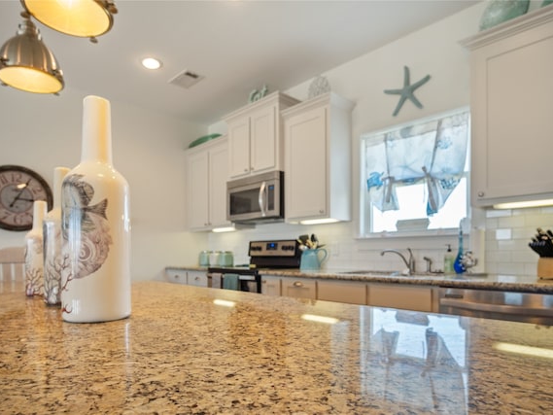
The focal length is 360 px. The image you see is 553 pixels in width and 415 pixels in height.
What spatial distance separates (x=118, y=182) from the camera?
2.19 ft

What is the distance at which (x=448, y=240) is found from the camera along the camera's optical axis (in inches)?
101

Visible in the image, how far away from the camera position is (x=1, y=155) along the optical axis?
3.32 metres

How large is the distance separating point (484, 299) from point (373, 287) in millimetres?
607

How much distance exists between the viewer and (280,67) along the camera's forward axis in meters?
3.32

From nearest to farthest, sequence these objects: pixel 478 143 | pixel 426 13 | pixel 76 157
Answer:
pixel 478 143
pixel 426 13
pixel 76 157

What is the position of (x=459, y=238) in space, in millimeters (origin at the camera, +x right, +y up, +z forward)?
(1236, -210, 2464)

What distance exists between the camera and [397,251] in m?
2.81

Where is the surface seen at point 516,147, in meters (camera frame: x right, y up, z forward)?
(1.32, 0.33, 2.01)

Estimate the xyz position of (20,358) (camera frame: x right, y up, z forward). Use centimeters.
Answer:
(-32, -19, 45)

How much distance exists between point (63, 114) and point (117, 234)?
12.2ft

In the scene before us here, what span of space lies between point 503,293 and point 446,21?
2.01 meters

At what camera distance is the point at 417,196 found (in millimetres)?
2855

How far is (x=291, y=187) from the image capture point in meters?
3.20

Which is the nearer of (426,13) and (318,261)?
(426,13)

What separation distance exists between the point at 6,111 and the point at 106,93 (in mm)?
924

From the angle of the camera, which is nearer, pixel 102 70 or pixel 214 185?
pixel 102 70

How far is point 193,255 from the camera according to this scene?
184 inches

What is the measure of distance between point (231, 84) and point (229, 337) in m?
3.42

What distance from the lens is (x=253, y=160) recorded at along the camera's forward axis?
350cm

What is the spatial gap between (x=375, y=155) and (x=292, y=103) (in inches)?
36.5

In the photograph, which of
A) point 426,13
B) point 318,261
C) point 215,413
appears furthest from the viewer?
point 318,261
